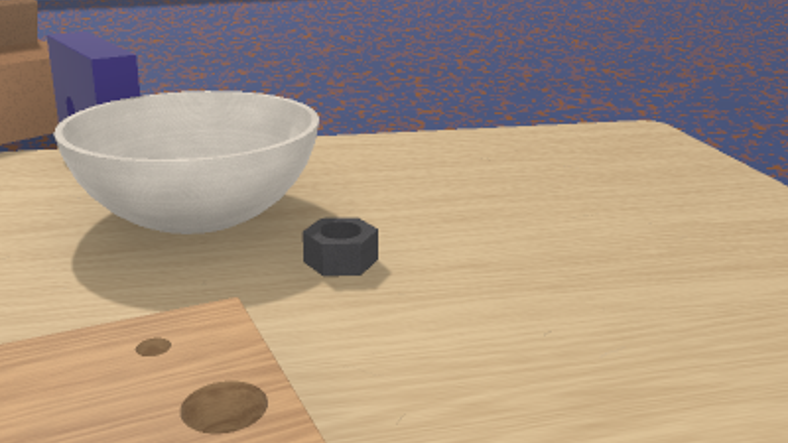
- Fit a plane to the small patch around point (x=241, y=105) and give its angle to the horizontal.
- 77°
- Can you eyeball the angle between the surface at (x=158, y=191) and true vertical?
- 21°
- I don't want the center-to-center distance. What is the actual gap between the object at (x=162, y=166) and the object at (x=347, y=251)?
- 1 in
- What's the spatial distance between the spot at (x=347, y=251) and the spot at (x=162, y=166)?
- 3 in
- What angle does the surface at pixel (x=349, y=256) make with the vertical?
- 0°
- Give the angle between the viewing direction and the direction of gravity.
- 67°
